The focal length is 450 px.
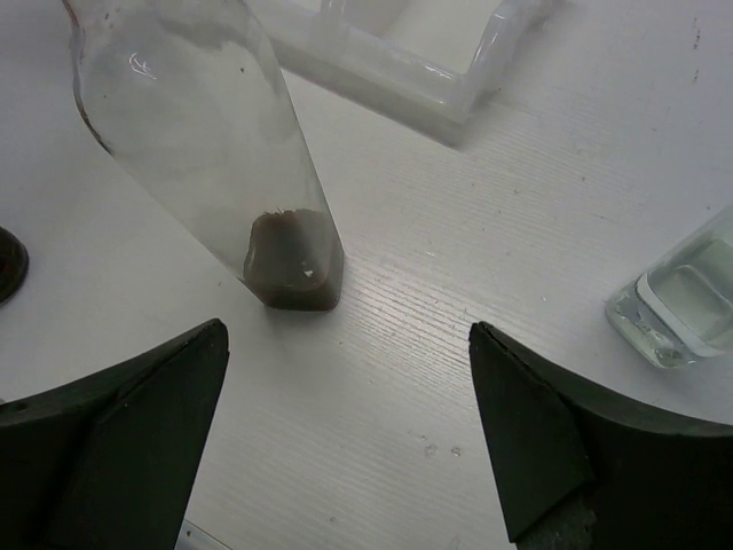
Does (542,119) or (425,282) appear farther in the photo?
(542,119)

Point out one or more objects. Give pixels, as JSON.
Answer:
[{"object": "glass bottle", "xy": [219, 138]}]

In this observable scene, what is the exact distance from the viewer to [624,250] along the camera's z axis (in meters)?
0.294

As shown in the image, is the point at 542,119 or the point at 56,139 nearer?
the point at 542,119

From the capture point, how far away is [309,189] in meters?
0.209

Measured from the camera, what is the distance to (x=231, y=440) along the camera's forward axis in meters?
0.273

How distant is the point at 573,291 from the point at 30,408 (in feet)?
0.935

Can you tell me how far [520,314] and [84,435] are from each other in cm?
25.6

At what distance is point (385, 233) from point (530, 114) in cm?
14.7

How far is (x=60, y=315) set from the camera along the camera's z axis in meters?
0.314

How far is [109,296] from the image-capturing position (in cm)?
31.5

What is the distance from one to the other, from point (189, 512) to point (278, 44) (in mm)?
362

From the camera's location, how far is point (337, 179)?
0.332m

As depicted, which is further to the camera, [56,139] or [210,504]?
[56,139]

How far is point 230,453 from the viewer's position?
271mm

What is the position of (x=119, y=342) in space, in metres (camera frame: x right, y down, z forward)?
(-0.168, 0.041, 0.302)

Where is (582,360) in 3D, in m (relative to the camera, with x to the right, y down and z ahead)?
(0.131, 0.048, 0.272)

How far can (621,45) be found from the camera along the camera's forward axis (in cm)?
35.1
